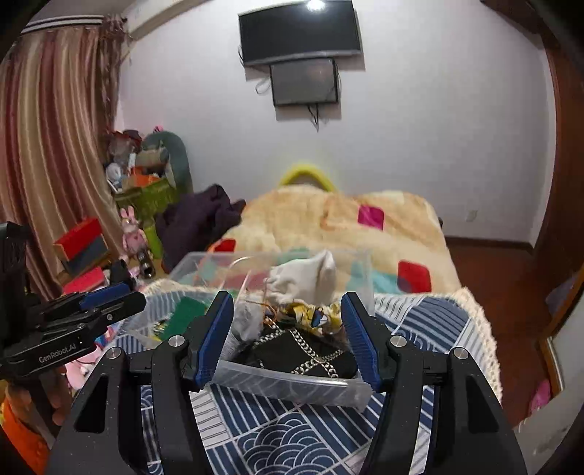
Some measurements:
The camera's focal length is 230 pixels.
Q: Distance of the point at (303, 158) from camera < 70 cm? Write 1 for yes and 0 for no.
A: 0
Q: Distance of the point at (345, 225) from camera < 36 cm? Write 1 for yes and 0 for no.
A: 0
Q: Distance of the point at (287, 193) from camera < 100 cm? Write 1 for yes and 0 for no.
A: 1
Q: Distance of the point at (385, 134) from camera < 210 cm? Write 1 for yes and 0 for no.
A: 1
